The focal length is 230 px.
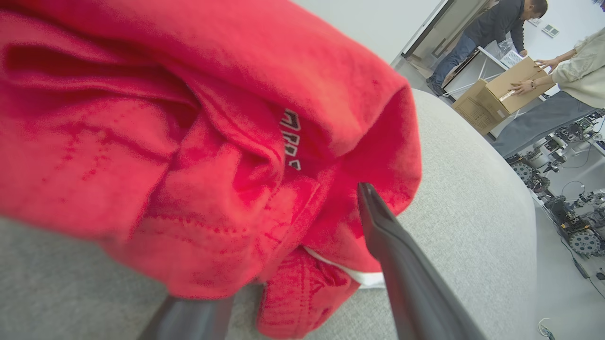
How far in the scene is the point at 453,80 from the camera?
3.182 metres

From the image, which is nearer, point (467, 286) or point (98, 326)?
point (98, 326)

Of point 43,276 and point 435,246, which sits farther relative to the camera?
point 435,246

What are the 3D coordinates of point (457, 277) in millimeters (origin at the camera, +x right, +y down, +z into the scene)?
(124, 87, 183)

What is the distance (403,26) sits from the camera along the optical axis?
2.682ft

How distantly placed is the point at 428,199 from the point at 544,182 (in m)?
3.133

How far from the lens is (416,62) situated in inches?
143.01

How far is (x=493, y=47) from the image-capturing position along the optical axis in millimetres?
2749

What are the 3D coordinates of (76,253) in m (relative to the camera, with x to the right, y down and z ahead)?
(-0.097, 0.036, 0.096)

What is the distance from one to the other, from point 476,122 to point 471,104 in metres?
0.194

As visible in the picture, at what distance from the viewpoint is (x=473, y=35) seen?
2641 millimetres

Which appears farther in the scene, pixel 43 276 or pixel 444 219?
pixel 444 219

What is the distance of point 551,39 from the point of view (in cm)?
245.5

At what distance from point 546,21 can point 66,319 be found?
13.357 ft

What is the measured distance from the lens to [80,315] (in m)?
0.086

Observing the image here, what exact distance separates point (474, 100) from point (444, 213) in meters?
2.551

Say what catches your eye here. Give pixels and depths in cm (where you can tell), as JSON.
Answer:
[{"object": "seat", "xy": [472, 212]}, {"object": "cardboard box", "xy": [510, 90], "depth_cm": 203.3}]

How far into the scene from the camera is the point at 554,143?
2171 millimetres
